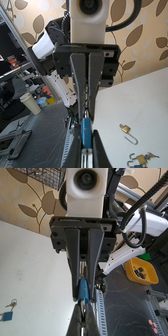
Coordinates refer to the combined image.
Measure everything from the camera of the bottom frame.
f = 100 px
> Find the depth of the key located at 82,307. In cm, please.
About 8.4 cm.
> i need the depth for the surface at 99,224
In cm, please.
The surface at 99,224 sits about 13.5 cm away.
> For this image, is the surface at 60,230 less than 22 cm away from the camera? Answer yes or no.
Yes.
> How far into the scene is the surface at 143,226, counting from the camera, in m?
Roughly 0.255 m from the viewpoint.
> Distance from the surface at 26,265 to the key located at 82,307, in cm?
It's about 48.5 cm.
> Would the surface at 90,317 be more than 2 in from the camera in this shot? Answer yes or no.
Yes.
